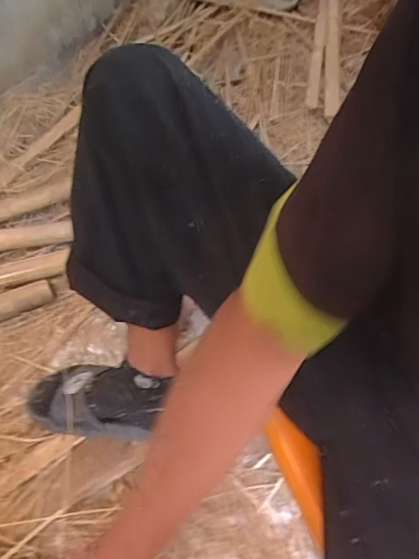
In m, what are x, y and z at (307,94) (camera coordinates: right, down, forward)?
(0.228, -0.433, 1.093)

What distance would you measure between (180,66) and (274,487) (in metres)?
0.560

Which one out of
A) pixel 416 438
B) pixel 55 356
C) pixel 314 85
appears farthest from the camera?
pixel 314 85

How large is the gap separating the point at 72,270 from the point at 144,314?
94mm

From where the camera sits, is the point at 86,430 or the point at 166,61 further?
the point at 86,430

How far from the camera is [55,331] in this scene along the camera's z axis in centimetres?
82.4

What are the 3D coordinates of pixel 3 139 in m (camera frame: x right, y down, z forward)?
(-0.433, -0.295, 1.000)

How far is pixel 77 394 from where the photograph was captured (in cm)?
66.6

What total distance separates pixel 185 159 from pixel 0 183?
66.0 cm

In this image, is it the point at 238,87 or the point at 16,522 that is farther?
the point at 238,87

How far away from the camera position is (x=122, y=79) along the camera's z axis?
42.2 cm

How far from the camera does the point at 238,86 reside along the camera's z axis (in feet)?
3.674

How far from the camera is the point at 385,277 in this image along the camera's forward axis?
274 mm

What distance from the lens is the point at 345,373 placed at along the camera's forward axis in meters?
0.417

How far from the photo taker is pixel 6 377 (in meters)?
0.778

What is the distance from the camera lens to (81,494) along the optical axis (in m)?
0.649

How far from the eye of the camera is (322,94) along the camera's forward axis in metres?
1.102

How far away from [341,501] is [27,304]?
2.014ft

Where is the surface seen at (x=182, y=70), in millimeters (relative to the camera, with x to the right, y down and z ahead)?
(-25, -198, 441)

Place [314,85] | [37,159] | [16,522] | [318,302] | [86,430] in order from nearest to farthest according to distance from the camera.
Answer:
1. [318,302]
2. [16,522]
3. [86,430]
4. [37,159]
5. [314,85]

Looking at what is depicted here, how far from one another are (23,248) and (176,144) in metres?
0.539

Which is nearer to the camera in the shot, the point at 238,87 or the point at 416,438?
the point at 416,438

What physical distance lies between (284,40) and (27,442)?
3.560 ft
